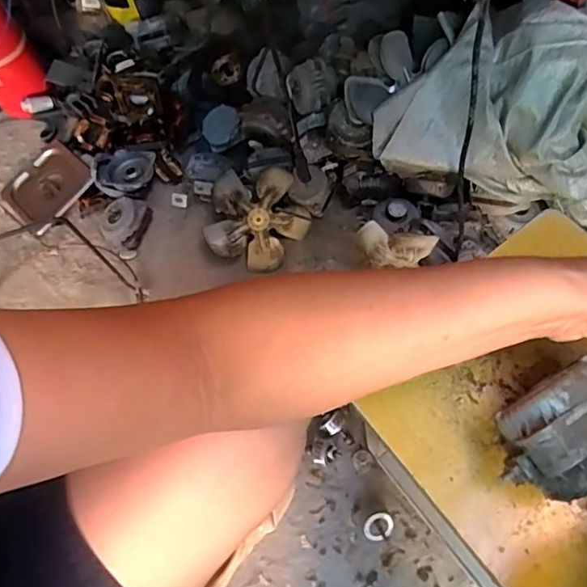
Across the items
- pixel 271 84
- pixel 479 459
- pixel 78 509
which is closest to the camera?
pixel 78 509

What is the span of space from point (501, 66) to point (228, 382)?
0.636 metres

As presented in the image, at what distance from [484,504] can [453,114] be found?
54.9 cm

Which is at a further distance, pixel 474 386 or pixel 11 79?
pixel 11 79

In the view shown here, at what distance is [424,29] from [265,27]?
0.321m

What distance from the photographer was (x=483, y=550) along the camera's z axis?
356 mm

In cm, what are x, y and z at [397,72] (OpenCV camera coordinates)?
(14.8, -31.4, 74.8)

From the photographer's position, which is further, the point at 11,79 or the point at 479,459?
the point at 11,79

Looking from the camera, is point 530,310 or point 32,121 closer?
point 530,310

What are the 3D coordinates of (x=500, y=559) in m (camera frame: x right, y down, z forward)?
(0.136, 0.174, 0.353)

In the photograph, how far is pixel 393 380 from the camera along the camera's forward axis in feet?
1.020

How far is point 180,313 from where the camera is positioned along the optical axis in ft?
0.924

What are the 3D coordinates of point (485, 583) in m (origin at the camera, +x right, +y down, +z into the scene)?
(0.229, 0.345, 0.643)

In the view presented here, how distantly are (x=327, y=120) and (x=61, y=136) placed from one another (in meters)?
0.594

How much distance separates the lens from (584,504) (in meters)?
0.358

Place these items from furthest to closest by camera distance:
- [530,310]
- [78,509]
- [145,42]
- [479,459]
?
[145,42], [479,459], [78,509], [530,310]

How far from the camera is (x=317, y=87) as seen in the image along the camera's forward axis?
0.846 meters

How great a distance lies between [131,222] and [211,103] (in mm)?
279

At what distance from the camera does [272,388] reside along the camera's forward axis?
0.290 meters

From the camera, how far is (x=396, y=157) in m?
0.754

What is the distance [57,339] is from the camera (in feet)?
0.753

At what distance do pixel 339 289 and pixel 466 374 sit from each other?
159 mm

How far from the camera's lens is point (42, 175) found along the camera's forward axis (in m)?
1.075
